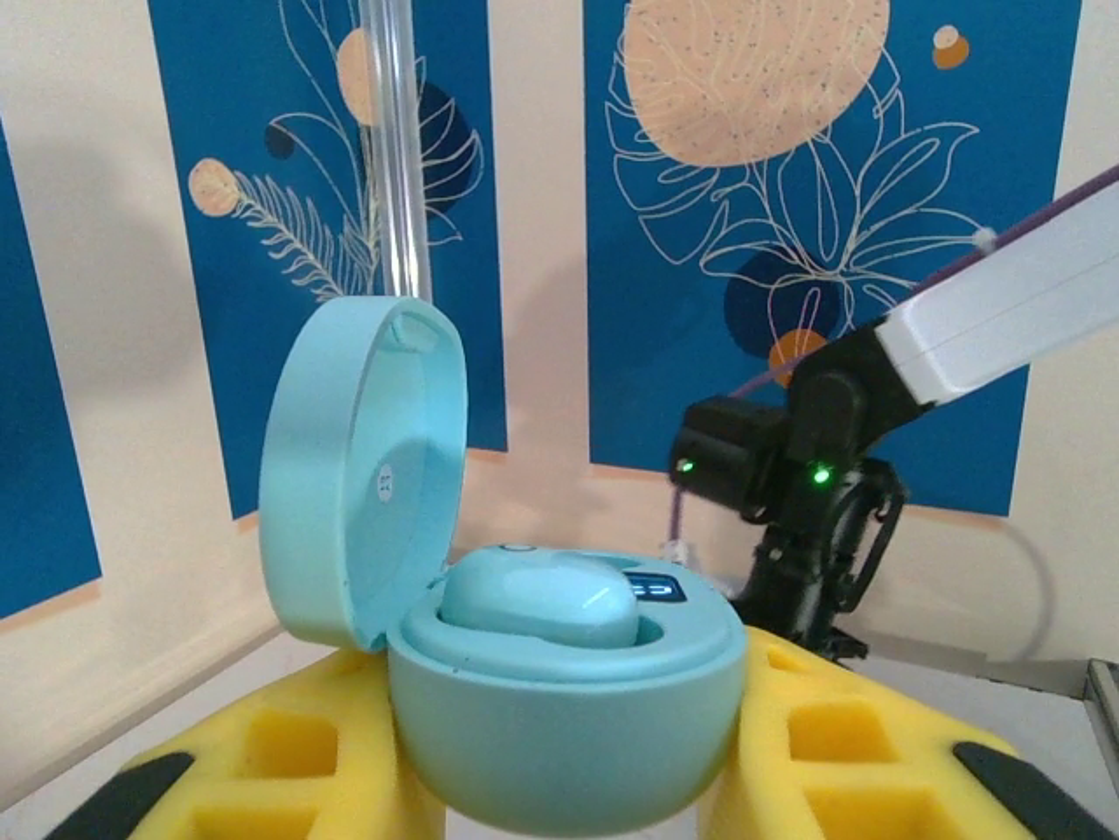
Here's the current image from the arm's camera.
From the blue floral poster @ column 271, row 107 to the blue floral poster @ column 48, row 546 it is 44.0 centimetres.
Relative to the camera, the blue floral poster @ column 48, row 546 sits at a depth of 51.8 centimetres.
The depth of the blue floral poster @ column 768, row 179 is 64.7 centimetres.
